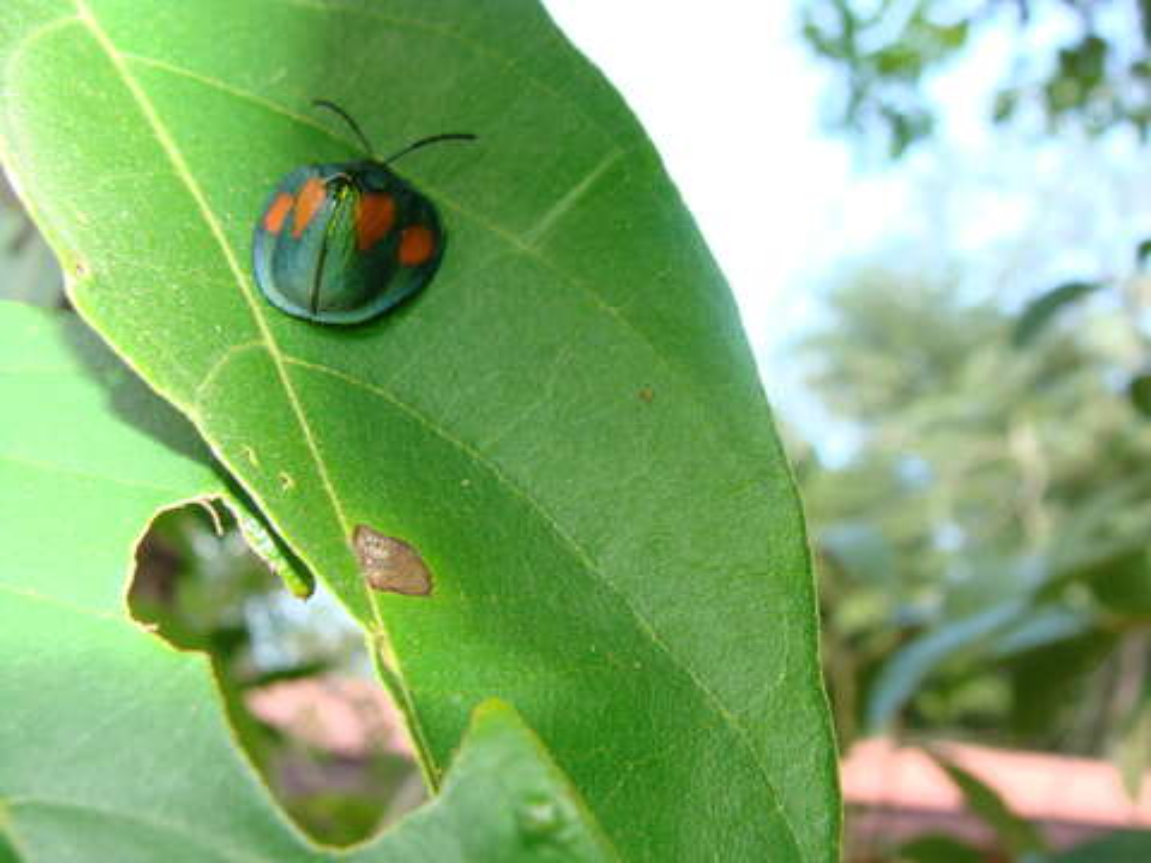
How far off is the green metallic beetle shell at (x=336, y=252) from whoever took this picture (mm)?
About 134 millimeters.
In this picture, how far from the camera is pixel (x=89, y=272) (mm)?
Approximately 116 millimeters.
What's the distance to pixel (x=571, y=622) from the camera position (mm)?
Roughly 117 millimeters from the viewpoint.
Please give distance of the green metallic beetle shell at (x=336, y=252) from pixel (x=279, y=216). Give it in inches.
Best guess: 0.4 inches.
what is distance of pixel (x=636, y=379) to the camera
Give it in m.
I'd estimate 0.121 meters.
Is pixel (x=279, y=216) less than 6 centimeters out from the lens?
no
